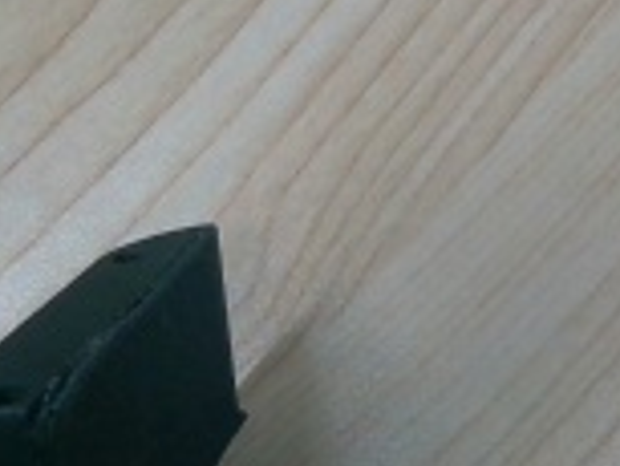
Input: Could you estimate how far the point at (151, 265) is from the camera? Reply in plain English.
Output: In this image, the depth of the point at (151, 265) is roughly 0.086 m.
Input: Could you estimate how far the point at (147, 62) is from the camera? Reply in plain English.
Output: In this image, the depth of the point at (147, 62) is roughly 0.134 m.
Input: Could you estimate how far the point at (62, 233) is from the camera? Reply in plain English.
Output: In this image, the depth of the point at (62, 233) is roughly 0.123 m.
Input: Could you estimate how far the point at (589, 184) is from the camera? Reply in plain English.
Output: In this image, the depth of the point at (589, 184) is roughly 0.111 m.
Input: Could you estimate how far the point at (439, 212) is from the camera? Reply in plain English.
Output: In this image, the depth of the point at (439, 212) is roughly 0.114 m.
